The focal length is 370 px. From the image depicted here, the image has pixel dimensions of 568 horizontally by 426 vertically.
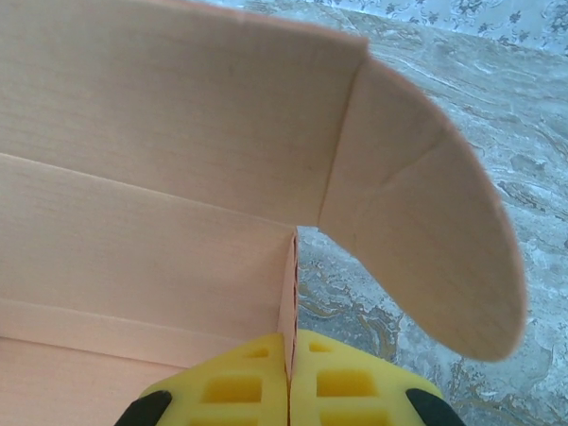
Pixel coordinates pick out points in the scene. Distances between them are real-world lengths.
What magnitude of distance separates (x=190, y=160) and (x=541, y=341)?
0.256m

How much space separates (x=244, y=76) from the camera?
6.5cm

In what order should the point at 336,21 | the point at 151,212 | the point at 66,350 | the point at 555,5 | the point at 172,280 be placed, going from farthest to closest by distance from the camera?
the point at 555,5 > the point at 336,21 > the point at 66,350 > the point at 172,280 > the point at 151,212

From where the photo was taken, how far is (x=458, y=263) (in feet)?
0.220

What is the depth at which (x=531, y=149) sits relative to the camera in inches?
12.93

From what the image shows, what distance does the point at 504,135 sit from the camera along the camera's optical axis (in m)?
0.332

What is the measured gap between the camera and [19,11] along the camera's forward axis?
61 millimetres

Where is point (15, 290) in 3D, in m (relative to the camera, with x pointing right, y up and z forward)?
(-0.101, -0.029, 0.138)

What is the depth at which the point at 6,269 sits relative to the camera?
127mm

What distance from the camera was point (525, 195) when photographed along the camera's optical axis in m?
0.298

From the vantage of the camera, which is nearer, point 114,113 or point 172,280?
point 114,113

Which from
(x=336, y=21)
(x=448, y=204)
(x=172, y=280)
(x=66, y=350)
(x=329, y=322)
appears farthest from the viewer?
(x=336, y=21)

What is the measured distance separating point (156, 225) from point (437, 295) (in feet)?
0.233

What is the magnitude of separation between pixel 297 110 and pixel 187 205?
1.54 inches

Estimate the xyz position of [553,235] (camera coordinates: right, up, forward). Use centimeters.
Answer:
(20.6, -1.7, 28.0)

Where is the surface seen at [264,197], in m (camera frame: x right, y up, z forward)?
(-0.005, 0.004, 0.086)

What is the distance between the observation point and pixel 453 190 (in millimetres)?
62

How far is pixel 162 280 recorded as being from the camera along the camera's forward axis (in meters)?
0.120

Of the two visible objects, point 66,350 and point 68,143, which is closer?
point 68,143

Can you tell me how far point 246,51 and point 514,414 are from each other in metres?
0.244

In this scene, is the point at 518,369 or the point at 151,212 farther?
the point at 518,369

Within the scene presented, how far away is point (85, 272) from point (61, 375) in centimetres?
8.2

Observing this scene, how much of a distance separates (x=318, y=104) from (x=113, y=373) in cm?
16.6
